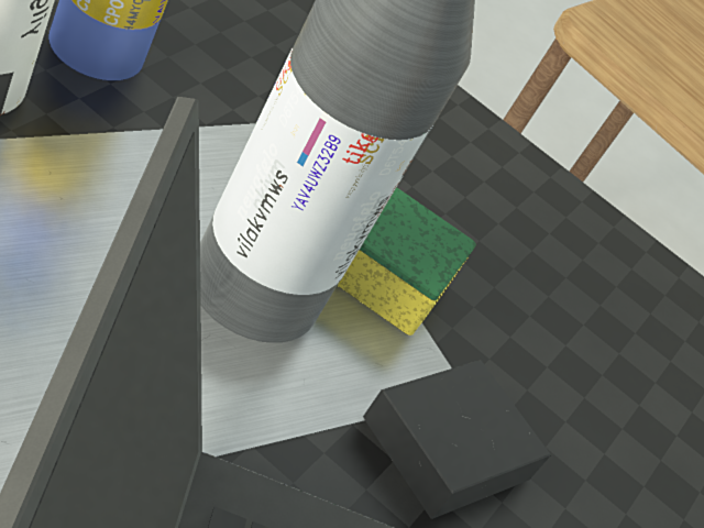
### So how far away from us is the point at (224,427) in this picture? Measure in cm. A rough figure will do.
Approximately 63 cm

### Pick the nearer of the point at (284,505) and the point at (195,167).
The point at (195,167)

### Estimate the camera's range to the point at (441,26). Measure in cm. A rough figure will do.
Approximately 55 cm

### What's the depth of the point at (277,332) in this frame? Measure in cm. A rough figure will do.
Approximately 67 cm

### From the camera's point of view, is the point at (179,505) or the point at (404,246) farther away?
The point at (404,246)

### how far the point at (284,505) from the point at (224,427)
Measure in cm. A rough figure will do.
Approximately 6 cm

